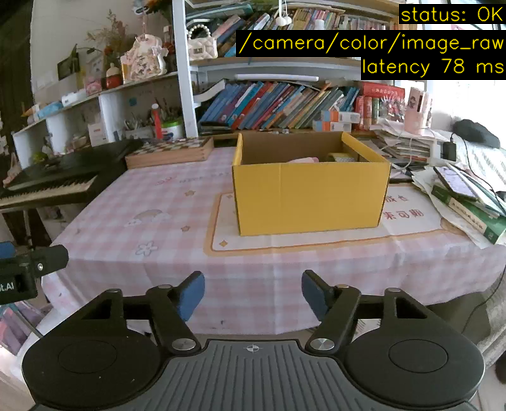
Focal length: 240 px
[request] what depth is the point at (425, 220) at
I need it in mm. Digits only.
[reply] 375
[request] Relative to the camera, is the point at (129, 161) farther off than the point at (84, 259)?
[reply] yes
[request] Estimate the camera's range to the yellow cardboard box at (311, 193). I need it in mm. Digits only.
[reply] 331
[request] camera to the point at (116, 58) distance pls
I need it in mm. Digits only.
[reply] 719
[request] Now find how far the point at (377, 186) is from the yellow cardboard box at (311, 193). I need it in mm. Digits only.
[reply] 109
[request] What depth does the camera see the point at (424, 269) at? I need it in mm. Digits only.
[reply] 332
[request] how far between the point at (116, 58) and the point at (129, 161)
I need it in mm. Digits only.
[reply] 537
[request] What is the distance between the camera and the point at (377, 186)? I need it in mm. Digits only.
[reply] 327
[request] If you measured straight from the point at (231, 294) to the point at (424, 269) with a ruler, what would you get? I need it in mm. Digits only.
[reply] 335
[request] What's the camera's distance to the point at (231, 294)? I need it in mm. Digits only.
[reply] 352
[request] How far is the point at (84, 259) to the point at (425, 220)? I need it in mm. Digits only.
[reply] 644
